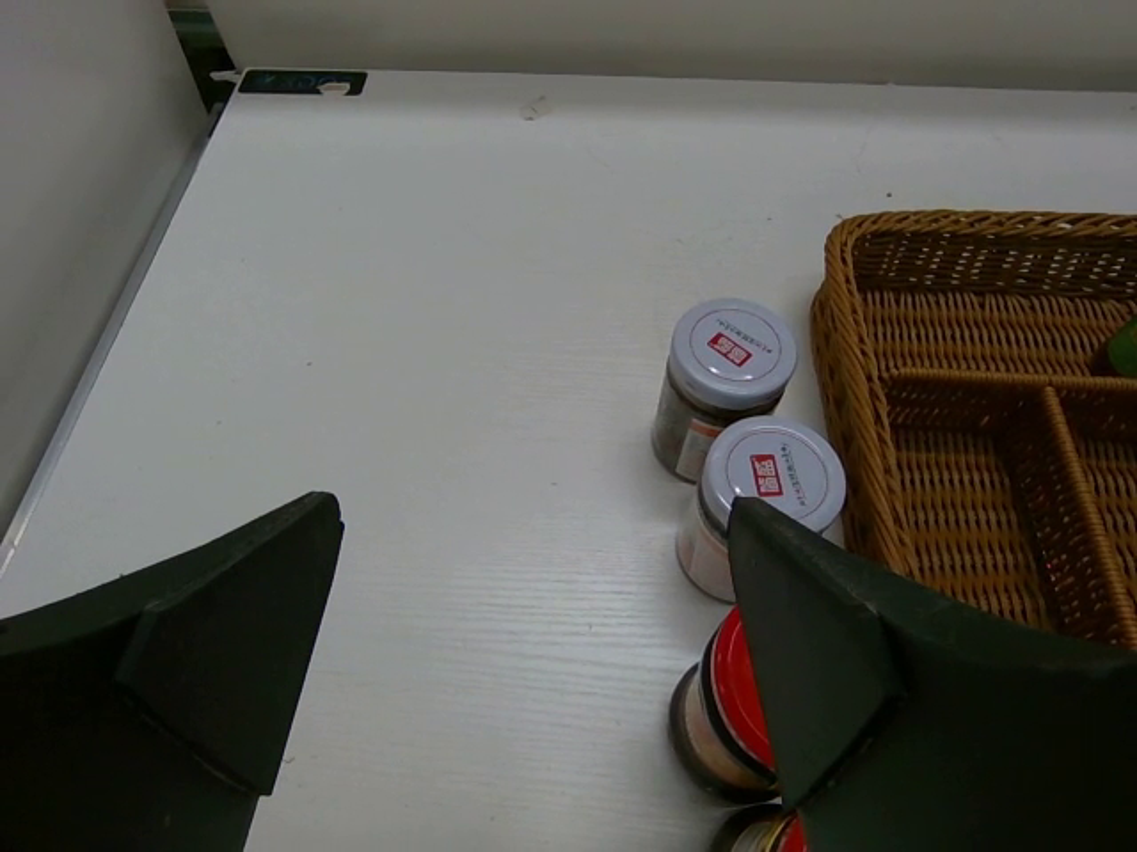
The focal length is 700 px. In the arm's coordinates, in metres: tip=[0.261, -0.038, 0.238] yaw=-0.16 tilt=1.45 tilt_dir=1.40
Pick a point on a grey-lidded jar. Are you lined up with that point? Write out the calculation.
Grey-lidded jar: at (732, 359)
Where the gripper would land if lowered straight down: (535, 715)
Error right in the picture ≈ 0.092 m
Error up in the picture ≈ 0.145 m
Picture right, in the arm's axes = (cos(yaw), sin(yaw)) = (cos(-0.16), sin(-0.16)) = (0.987, -0.159)
Picture up, in the arm's axes = (-sin(yaw), cos(yaw)) = (0.159, 0.987)
Move = error right × picture right + error up × picture up = 0.092 × (0.987, -0.159) + 0.145 × (0.159, 0.987) = (0.114, 0.128) m
Target = tip + move = (0.261, -0.038) + (0.114, 0.128) = (0.375, 0.090) m
Length of the move = √(0.114² + 0.128²) = 0.171 m
Lined up (within 0.02 m)? 0.171 ≥ 0.02, so no
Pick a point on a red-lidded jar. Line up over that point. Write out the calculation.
Red-lidded jar: at (716, 719)
Where the gripper would land if lowered straight down: (535, 715)
Error right in the picture ≈ 0.061 m
Error up in the picture ≈ -0.023 m
Picture right, in the arm's axes = (cos(yaw), sin(yaw)) = (cos(-0.16), sin(-0.16)) = (0.987, -0.159)
Picture up, in the arm's axes = (-sin(yaw), cos(yaw)) = (0.159, 0.987)
Move = error right × picture right + error up × picture up = 0.061 × (0.987, -0.159) + (-0.023) × (0.159, 0.987) = (0.057, -0.032) m
Target = tip + move = (0.261, -0.038) + (0.057, -0.032) = (0.318, -0.070) m
Length of the move = √(0.057² + (-0.032)²) = 0.065 m
Lined up before the move (within 0.02 m)? 0.065 ≥ 0.02, so no
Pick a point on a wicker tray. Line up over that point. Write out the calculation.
Wicker tray: at (988, 453)
Where the gripper would land if lowered straight down: (535, 715)
Error right in the picture ≈ 0.264 m
Error up in the picture ≈ 0.142 m
Picture right, in the arm's axes = (cos(yaw), sin(yaw)) = (cos(-0.16), sin(-0.16)) = (0.987, -0.159)
Picture up, in the arm's axes = (-sin(yaw), cos(yaw)) = (0.159, 0.987)
Move = error right × picture right + error up × picture up = 0.264 × (0.987, -0.159) + 0.142 × (0.159, 0.987) = (0.283, 0.098) m
Target = tip + move = (0.261, -0.038) + (0.283, 0.098) = (0.544, 0.060) m
Length of the move = √(0.283² + 0.098²) = 0.299 m
Lined up before the move (within 0.02 m)? 0.299 ≥ 0.02, so no
